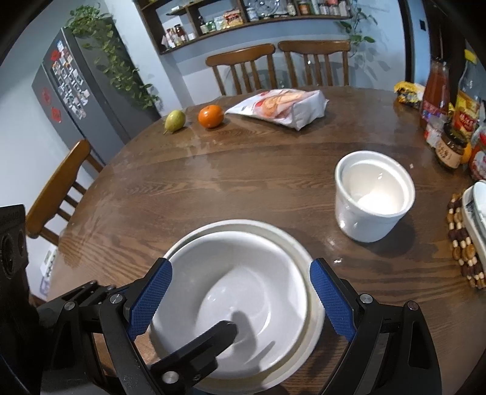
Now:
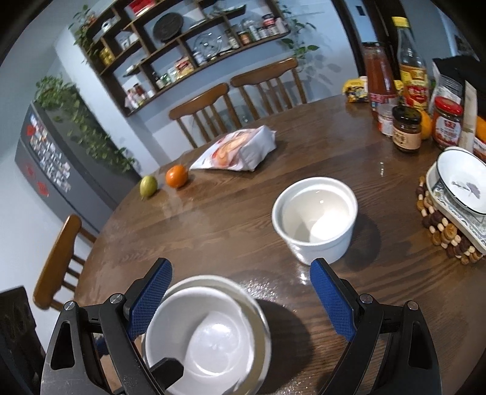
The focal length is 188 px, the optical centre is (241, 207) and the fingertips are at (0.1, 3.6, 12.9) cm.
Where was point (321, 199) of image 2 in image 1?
[380, 175]
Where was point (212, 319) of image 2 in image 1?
[237, 274]
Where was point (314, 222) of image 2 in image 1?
[360, 197]
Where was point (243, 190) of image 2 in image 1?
[285, 145]
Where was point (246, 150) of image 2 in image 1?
[299, 108]
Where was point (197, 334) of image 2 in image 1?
[215, 291]
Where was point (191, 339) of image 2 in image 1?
[206, 294]
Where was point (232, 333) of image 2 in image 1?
[258, 296]
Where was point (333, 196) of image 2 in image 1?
[388, 178]
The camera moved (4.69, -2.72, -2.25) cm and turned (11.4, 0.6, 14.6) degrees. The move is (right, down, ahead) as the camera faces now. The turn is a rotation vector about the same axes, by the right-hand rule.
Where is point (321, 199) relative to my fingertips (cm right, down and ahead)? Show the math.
Same point in image 1: (380, 175)
Lens distortion: too large to triangulate
Depth by eye ≈ 19.8 cm
Right of the camera ≈ 9.1 cm
Down from the camera ≈ -0.9 cm
From the fingertips = (right, down, depth) − fingertips = (9.1, -0.9, 19.8) − (0.1, 3.6, 12.9) = (9.0, -4.5, 6.9) cm
Would closing now pinch that exact spot? no
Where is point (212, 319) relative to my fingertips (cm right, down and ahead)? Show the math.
Same point in image 1: (237, 274)
Lens distortion: too large to triangulate
Depth by eye ≈ 17.6 cm
Right of the camera ≈ -3.1 cm
Down from the camera ≈ 12.1 cm
From the fingertips = (right, down, depth) − fingertips = (-3.1, 12.1, 17.6) − (0.1, 3.6, 12.9) = (-3.2, 8.5, 4.7) cm
Would closing now pinch that exact spot? no
